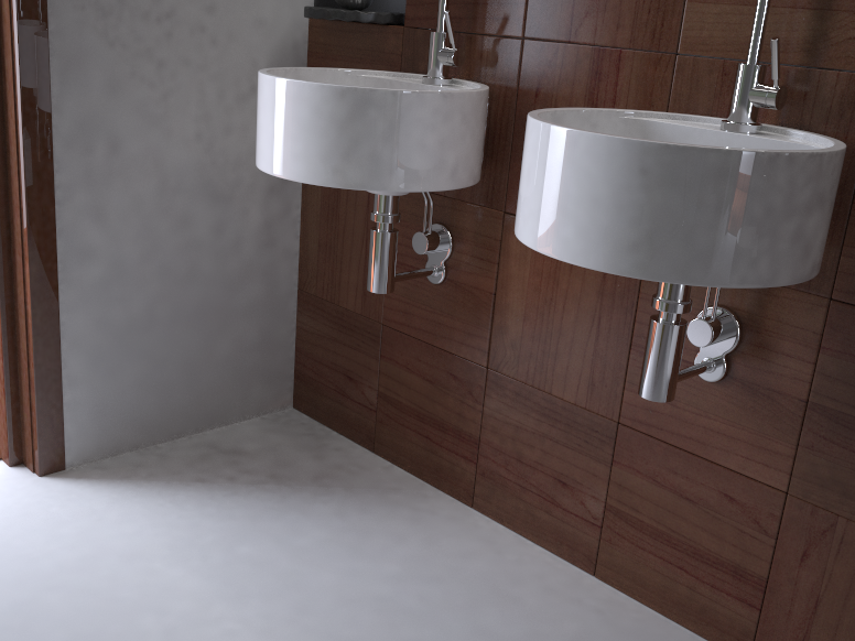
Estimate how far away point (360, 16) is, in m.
2.066
